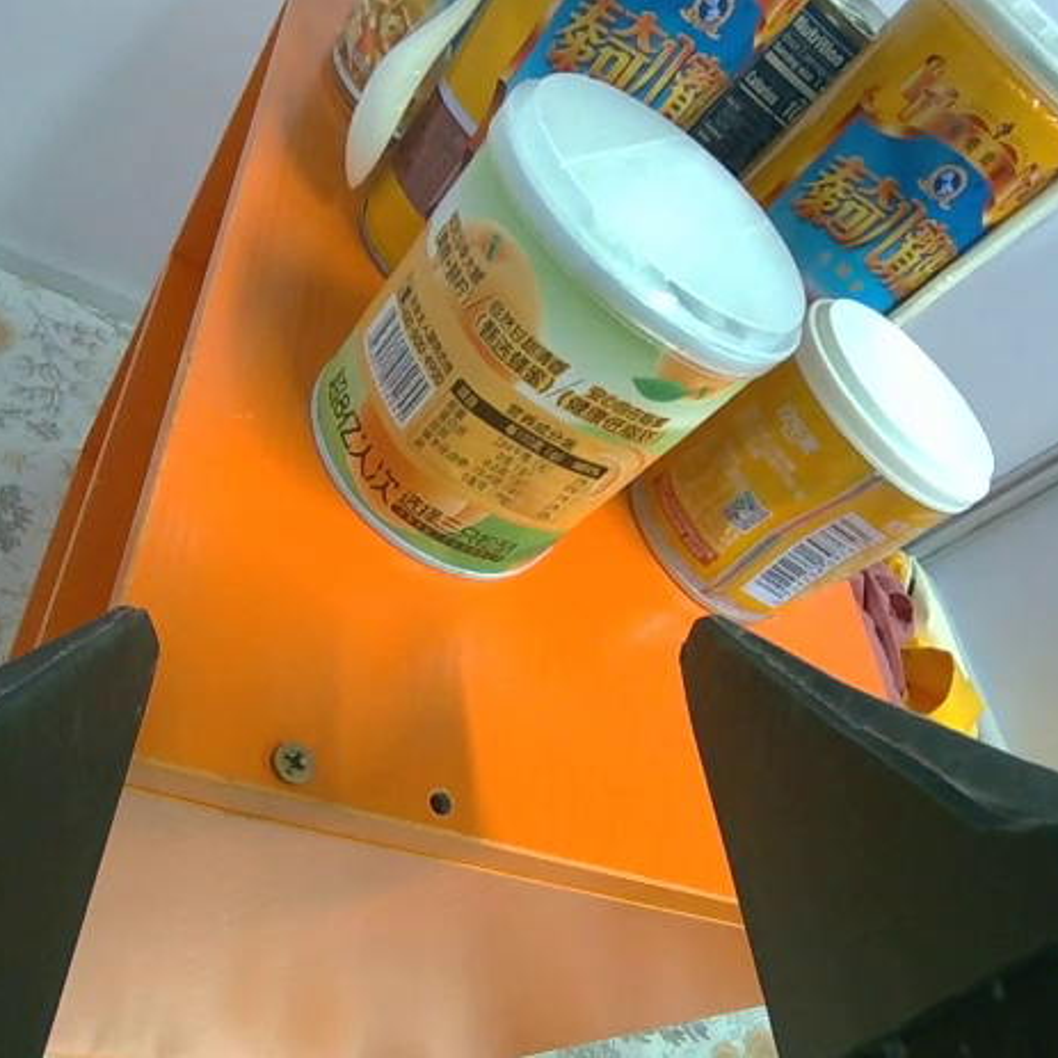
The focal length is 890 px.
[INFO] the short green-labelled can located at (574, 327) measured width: 68 mm
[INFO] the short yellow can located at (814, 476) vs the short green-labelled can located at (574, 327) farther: the short yellow can
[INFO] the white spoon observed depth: 235 mm
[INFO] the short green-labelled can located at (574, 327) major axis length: 107 mm
